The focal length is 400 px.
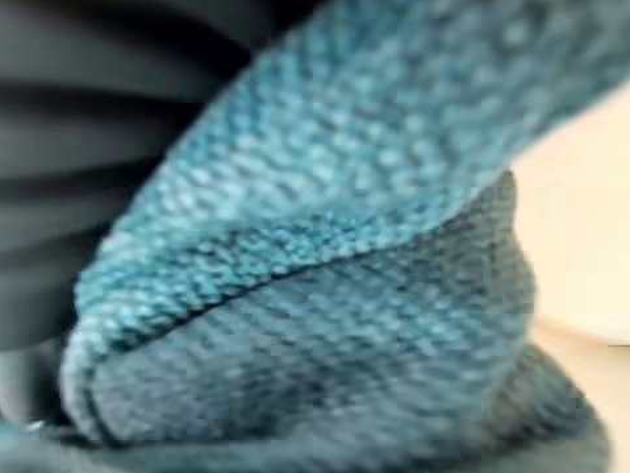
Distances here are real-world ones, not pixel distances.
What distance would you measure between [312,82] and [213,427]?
0.046m

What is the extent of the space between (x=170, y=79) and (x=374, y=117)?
0.022m

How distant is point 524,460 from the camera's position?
0.178 feet

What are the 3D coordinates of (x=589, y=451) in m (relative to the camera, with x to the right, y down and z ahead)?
(0.043, 0.034, 0.061)

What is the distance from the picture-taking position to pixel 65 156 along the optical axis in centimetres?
4.2

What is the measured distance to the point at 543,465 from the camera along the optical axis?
5.5 cm

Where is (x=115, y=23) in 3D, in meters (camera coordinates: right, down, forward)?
(-0.018, -0.019, 0.036)

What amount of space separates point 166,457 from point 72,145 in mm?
42

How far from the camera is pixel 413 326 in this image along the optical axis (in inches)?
2.06

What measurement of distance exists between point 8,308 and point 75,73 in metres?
0.039

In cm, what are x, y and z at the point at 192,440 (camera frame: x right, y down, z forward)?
(-1.7, 2.9, 5.4)

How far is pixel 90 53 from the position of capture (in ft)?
0.121

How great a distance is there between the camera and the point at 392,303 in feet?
0.172

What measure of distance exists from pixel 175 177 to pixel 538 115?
41mm

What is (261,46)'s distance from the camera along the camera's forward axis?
4.5 cm

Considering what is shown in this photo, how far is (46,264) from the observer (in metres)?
0.052

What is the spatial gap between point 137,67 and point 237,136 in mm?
12

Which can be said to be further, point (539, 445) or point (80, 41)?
point (539, 445)

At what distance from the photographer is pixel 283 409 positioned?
2.09 inches
